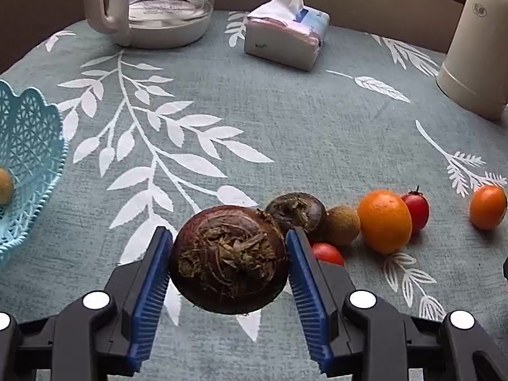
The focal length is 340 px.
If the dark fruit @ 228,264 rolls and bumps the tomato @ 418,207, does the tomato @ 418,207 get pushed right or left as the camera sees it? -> Right.
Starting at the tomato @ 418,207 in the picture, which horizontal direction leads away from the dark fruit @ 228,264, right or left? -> Right.
